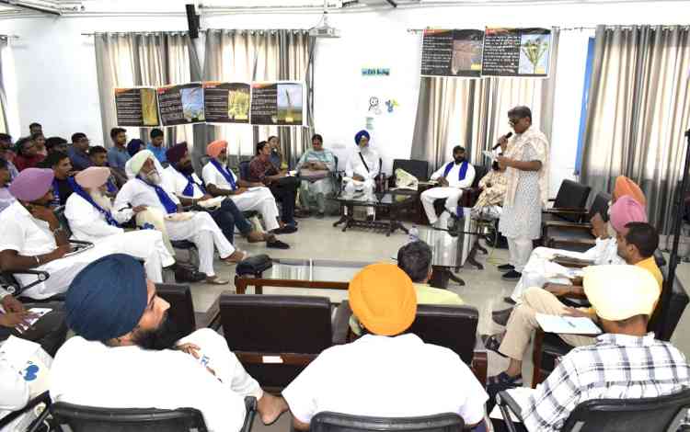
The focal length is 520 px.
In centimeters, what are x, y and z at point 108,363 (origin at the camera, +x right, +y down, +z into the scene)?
(-68, 42, 149)

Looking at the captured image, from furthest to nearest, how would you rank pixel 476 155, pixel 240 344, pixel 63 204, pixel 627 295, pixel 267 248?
pixel 476 155 > pixel 267 248 > pixel 63 204 > pixel 240 344 > pixel 627 295

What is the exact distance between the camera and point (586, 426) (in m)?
1.66

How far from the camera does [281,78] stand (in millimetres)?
8031

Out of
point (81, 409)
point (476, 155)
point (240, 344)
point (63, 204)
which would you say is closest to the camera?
point (81, 409)

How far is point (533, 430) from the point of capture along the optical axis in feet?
5.94

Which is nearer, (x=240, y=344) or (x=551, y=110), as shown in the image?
(x=240, y=344)

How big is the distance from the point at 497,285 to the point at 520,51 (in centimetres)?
348

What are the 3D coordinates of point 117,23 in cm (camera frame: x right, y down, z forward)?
(-374, -316, 854)

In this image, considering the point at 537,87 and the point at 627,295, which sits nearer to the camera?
the point at 627,295

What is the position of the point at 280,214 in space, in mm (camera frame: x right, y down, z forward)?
(-934, -20, 7500)

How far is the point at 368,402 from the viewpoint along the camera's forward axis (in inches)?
60.1

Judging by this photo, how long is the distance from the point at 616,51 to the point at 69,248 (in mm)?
6524

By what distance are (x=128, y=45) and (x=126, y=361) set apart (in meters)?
8.23

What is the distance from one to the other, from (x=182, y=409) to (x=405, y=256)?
1.55 metres

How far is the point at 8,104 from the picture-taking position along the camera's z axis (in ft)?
30.3

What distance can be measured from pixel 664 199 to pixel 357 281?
20.8 ft

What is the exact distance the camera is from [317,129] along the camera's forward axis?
8219 millimetres

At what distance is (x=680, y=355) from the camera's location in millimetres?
1754

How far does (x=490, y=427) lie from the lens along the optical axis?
2.09 m

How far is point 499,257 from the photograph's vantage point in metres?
5.86

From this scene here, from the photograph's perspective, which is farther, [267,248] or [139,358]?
[267,248]

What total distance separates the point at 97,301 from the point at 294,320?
1.07 m
